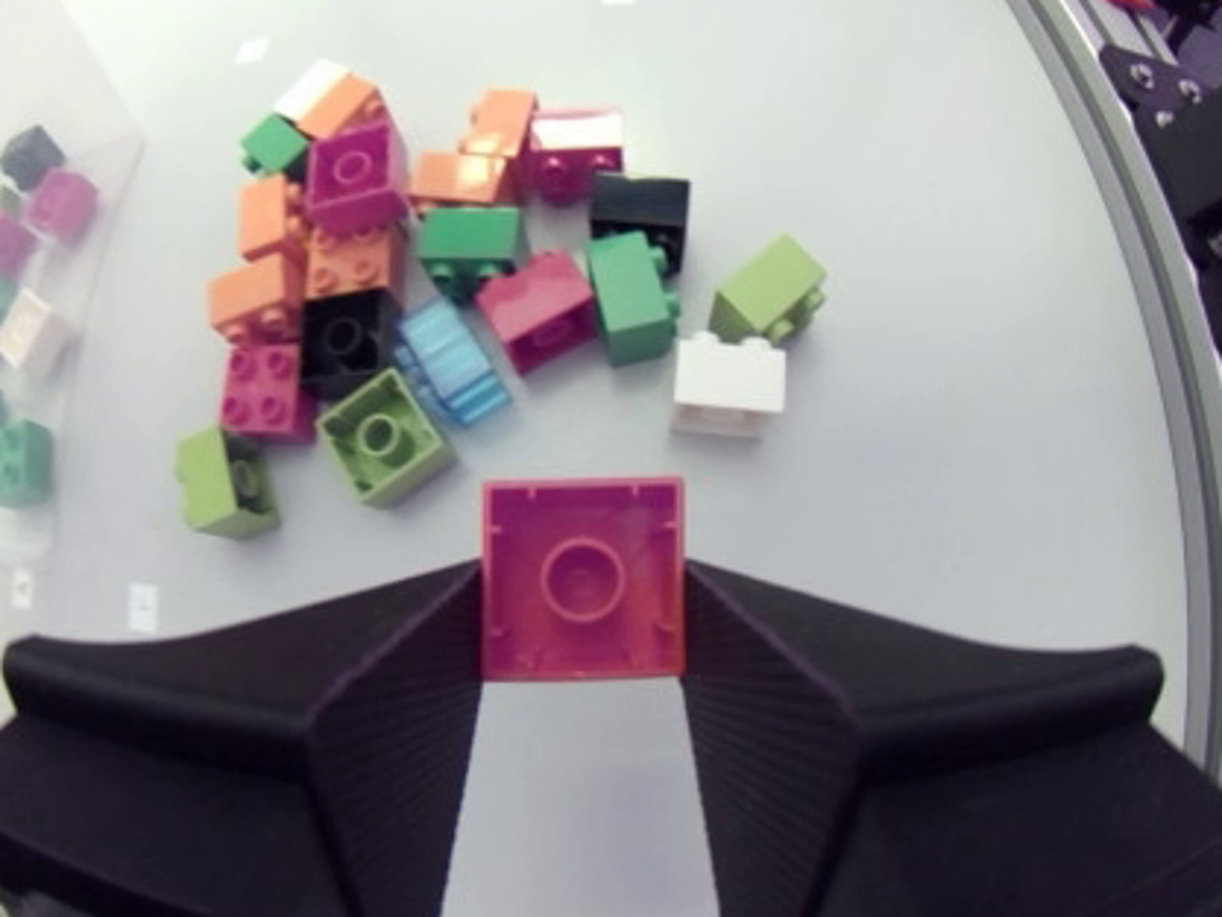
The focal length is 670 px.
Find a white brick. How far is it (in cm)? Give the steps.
Position in the image: (731, 376)
Edge pixels: (678, 380), (783, 388)
Size in the image = √((783 - 678)² + (388 - 380)²) = 105 px
Actual size ≈ 3.1 cm
Depth = focal length · actual size / size in the image = 670 · 3.1 / 105 = 19.8 cm
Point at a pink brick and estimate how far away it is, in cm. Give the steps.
Position in the image: (581, 590)
Edge pixels: (583, 481), (583, 678)
Size in the image = 678 - 481 = 197 px
Actual size ≈ 3.0 cm
Depth = focal length · actual size / size in the image = 670 · 3.0 / 197 = 10.2 cm
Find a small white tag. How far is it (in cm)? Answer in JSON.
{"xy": [145, 596], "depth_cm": 21.0}
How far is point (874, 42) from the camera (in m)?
0.26
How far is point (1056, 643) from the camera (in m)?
0.18
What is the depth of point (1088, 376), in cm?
20.8
